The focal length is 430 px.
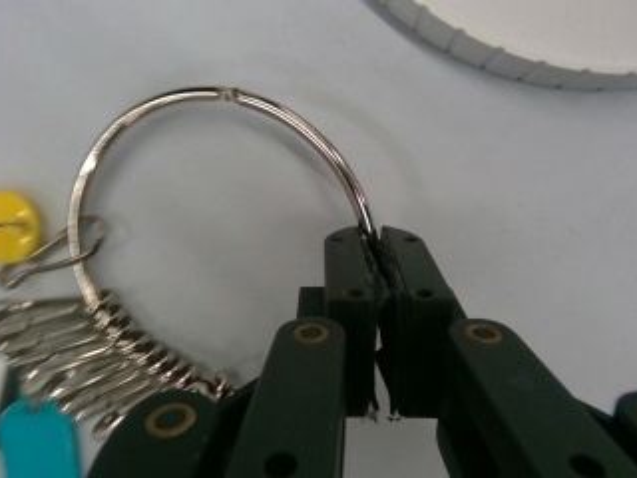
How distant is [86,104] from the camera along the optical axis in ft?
0.416

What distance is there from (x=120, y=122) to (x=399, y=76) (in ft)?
0.263

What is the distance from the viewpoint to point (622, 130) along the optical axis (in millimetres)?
110

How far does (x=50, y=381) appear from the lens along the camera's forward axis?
0.136 meters

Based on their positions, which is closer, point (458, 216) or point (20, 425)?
point (458, 216)

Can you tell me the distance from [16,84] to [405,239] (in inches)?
4.75

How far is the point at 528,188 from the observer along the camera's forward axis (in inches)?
4.54

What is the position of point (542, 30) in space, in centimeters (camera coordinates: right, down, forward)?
(5.2, -4.8, 9.8)

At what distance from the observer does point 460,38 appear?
0.103 meters

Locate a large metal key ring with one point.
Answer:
[213,190]

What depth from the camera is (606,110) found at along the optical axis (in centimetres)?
11.0

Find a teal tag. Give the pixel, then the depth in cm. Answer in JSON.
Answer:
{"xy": [36, 441], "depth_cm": 14.0}

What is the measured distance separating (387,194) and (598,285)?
6.4 cm

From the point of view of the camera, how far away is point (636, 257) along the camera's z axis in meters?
0.115

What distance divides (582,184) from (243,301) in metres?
0.101

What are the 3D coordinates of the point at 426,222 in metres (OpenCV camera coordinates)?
(0.030, -0.005, 0.120)

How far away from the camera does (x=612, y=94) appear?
10.9cm

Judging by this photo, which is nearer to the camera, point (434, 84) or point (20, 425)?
point (434, 84)
